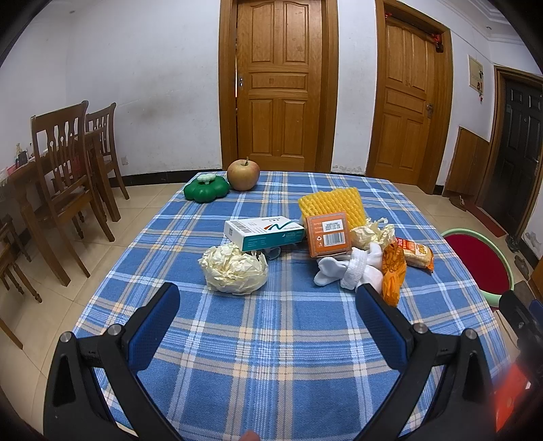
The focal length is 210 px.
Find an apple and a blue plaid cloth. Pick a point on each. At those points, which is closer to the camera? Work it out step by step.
Apple: pixel (243, 175), depth ≈ 40.9 cm
Blue plaid cloth: pixel (272, 339), depth ≈ 16.9 cm
Depths: 16.9 < 40.9
Answer: blue plaid cloth
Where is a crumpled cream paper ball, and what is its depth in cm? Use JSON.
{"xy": [233, 268], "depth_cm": 19.5}
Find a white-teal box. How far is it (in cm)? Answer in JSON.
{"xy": [263, 232], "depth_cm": 23.0}
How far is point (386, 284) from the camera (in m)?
0.19
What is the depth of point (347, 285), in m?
0.21
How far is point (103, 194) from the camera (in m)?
1.18
